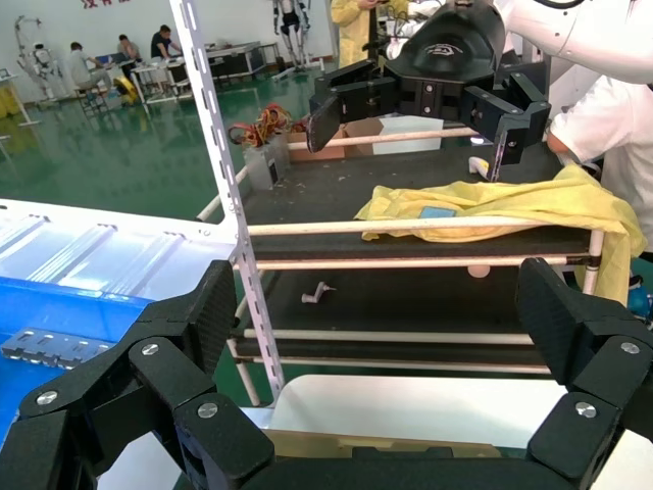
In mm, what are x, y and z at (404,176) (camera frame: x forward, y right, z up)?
(1529, 272, 238)

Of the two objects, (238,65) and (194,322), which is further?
(238,65)

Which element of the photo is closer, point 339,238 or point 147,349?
point 147,349

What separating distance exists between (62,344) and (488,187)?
1.063m

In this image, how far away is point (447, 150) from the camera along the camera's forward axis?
5.553 ft

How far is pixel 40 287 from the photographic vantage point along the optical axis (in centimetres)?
47.8

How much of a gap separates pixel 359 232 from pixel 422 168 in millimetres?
454

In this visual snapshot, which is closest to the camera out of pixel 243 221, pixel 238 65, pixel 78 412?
pixel 78 412

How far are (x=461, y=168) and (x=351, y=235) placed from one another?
1.666 ft

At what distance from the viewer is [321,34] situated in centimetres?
579.8

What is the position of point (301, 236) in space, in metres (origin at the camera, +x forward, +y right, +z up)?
(1.281, -0.069, 0.025)

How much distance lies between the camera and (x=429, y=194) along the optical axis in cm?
127.3

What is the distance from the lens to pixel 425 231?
3.791ft

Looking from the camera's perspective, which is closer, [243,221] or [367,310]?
[243,221]

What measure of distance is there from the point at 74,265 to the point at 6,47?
22.612 ft

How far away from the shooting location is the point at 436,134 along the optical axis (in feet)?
5.567

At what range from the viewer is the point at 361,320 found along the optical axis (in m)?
1.425

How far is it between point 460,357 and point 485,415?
0.536m

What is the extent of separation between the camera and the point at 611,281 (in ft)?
3.350

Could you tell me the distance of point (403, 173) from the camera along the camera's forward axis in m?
1.557

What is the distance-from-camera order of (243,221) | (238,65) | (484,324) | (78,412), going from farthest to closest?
(238,65), (484,324), (243,221), (78,412)

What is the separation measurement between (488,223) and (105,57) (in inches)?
245.38

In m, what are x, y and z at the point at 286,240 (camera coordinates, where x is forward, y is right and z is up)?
(1.270, -0.112, 0.013)
